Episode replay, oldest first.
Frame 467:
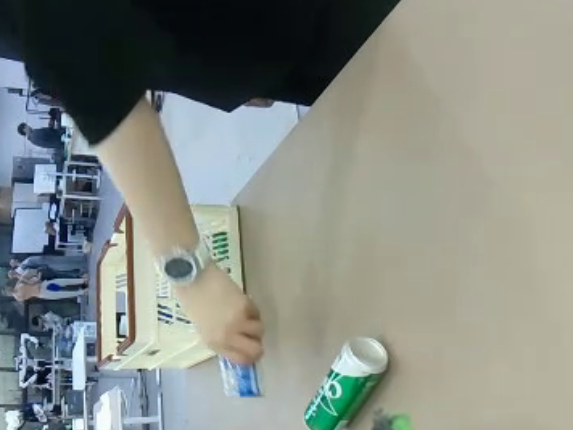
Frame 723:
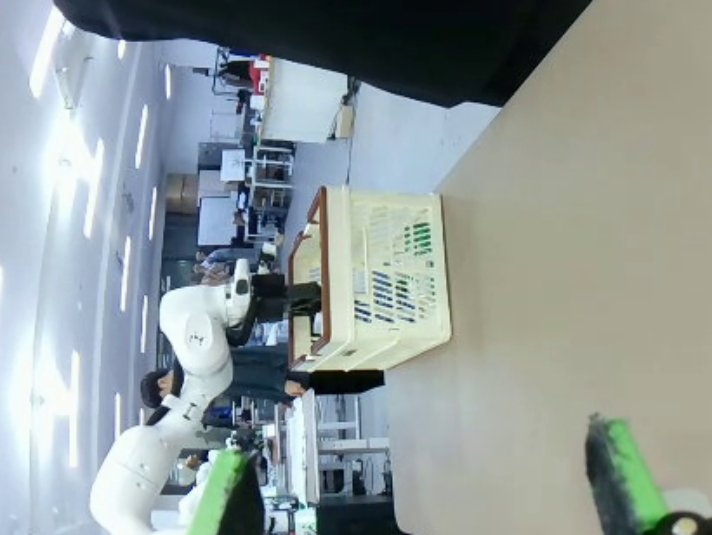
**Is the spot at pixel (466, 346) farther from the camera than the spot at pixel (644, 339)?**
Yes.

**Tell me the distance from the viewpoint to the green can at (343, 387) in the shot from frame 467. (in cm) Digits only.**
60.2

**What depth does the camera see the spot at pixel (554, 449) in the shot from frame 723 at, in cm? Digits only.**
66.4

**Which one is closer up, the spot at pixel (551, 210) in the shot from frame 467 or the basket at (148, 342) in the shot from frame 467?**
spot at pixel (551, 210) in the shot from frame 467

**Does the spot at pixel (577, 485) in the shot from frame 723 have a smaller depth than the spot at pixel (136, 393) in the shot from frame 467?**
Yes.

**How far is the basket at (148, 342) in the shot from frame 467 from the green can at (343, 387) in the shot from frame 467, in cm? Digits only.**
40.5

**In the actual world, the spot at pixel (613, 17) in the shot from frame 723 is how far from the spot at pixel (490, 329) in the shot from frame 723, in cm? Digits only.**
43.9

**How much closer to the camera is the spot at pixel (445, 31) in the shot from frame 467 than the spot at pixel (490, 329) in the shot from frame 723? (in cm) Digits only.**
27.4

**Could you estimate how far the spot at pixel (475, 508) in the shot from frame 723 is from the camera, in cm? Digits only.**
86.5

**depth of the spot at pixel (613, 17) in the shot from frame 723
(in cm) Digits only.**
57.0

